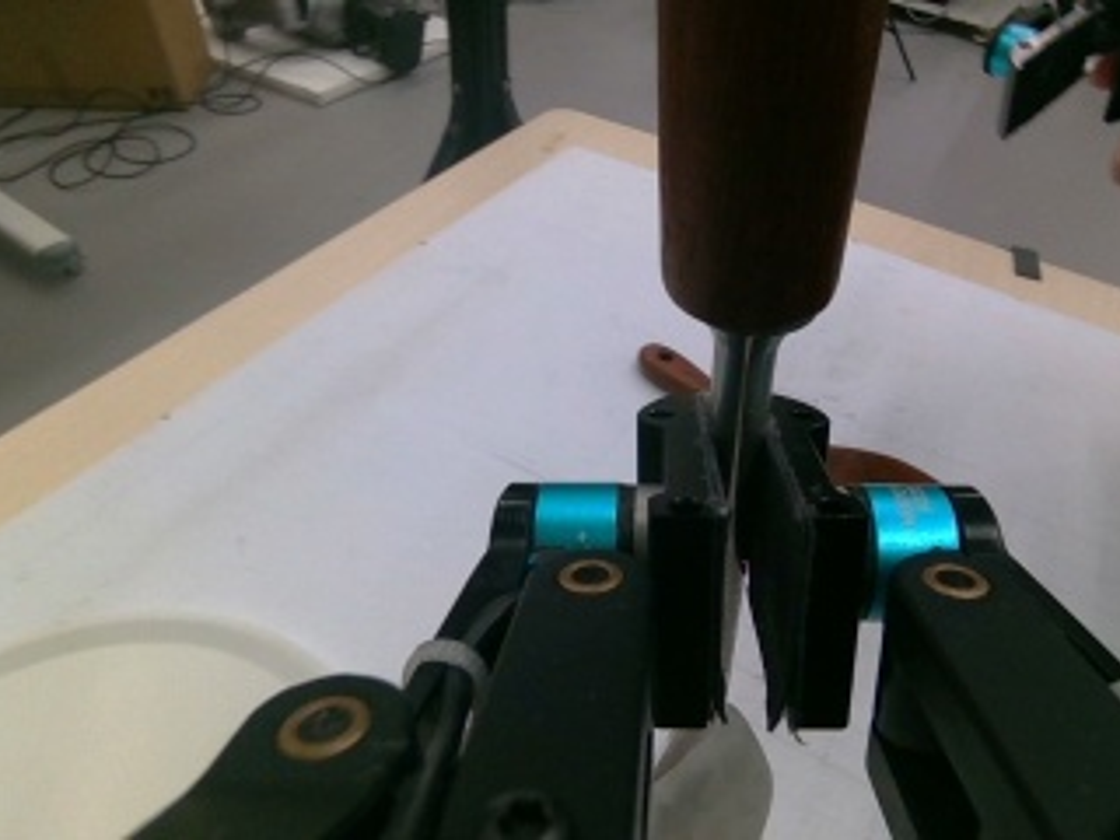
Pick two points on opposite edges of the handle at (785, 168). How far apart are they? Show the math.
Physical size ≈ 2.0 cm
Opposite edges: (663, 168), (855, 168)
Apparent size = 855 − 663 = 192 px
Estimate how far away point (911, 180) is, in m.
2.10
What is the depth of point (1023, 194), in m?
2.11
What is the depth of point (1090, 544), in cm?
39.3
